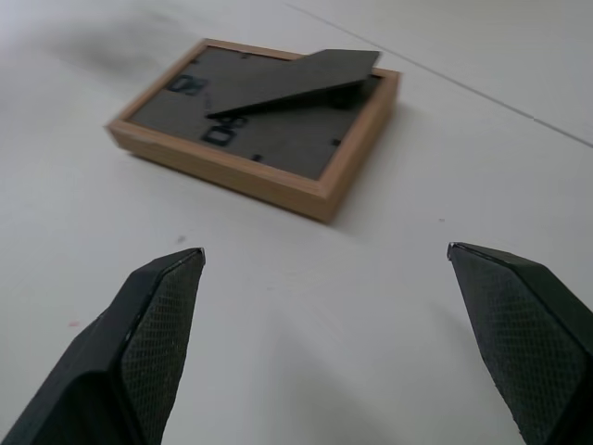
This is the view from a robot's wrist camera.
Q: More than 4 cm between the camera and the point at 513,288?
A: Yes
B: No
A: A
Q: how far away is the point at 239,44 from the camera in this shot
A: 54.6 cm
B: 28.2 cm
C: 14.6 cm
D: 7.5 cm
A: B
Q: Work out how far the point at 246,163 is from the camera's viewpoint.
A: 19.9 cm
B: 6.4 cm
C: 13.6 cm
D: 9.3 cm
A: A
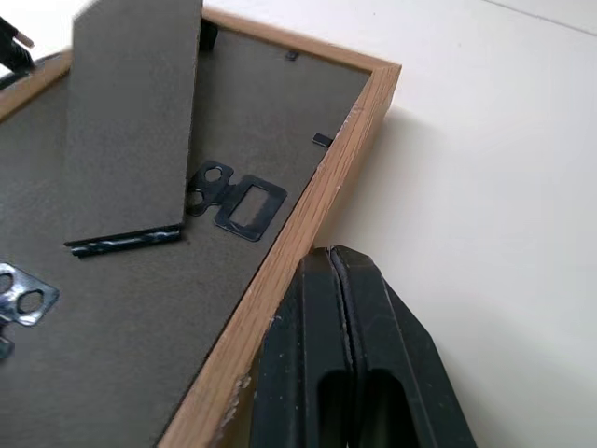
Q: More than 5 cm between the camera and the point at 131,328?
A: No
B: Yes
A: B
Q: how far away is the easel stand at pixel 131,120 from the camera in this shot
A: 24.5 cm
B: 2.9 cm
C: 12.0 cm
D: 5.8 cm
A: C
Q: Work out how far the point at 58,260 is from the camera's viewpoint.
A: 10.1 cm
B: 38.2 cm
C: 19.6 cm
D: 5.2 cm
A: A
